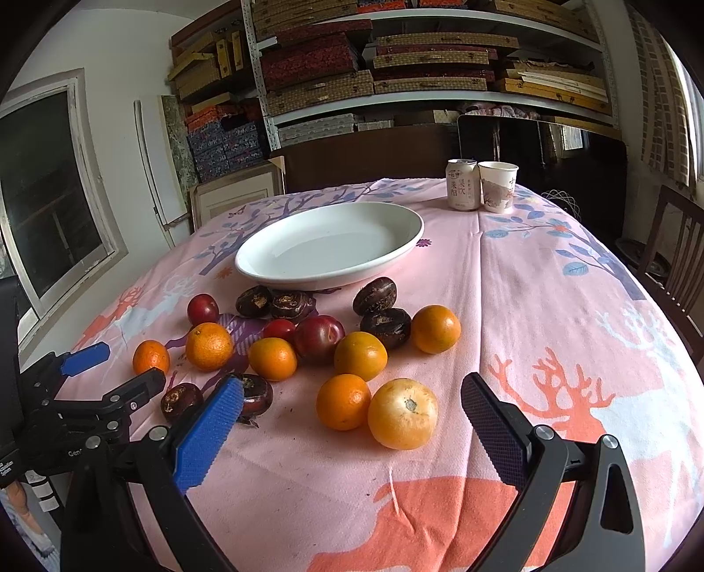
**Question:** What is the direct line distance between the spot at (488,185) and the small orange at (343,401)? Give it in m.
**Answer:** approximately 0.424 meters

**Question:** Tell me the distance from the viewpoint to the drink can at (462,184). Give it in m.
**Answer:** approximately 0.416 meters

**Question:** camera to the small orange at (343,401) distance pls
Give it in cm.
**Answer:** approximately 15.0 centimeters

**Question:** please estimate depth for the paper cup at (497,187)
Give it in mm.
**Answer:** approximately 382 millimeters

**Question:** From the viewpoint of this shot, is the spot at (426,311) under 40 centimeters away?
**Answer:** yes

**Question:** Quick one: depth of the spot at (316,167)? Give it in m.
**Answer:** approximately 1.229 meters

